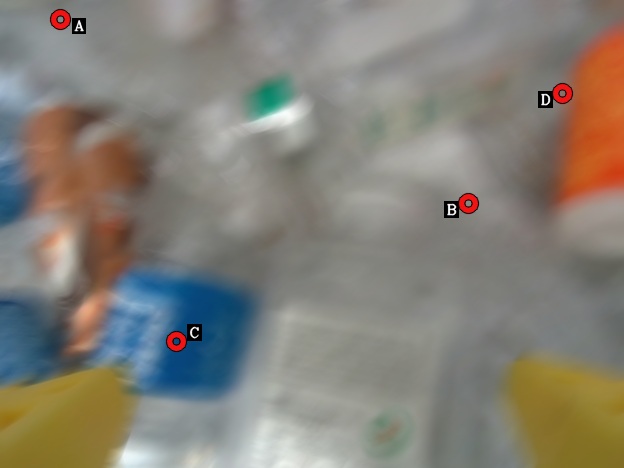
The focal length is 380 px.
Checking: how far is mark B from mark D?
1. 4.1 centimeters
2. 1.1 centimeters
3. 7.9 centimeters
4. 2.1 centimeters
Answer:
3. 7.9 centimeters
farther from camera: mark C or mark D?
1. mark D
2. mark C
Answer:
1. mark D
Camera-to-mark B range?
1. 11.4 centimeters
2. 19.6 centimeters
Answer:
2. 19.6 centimeters
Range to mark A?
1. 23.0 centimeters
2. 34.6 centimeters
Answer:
2. 34.6 centimeters
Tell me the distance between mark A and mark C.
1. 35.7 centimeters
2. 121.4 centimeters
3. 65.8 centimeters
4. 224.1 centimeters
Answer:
1. 35.7 centimeters
